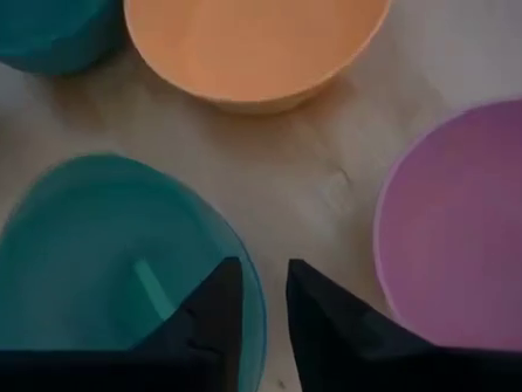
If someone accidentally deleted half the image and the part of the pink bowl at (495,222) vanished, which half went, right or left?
right
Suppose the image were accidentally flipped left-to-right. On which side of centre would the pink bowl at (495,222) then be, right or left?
left
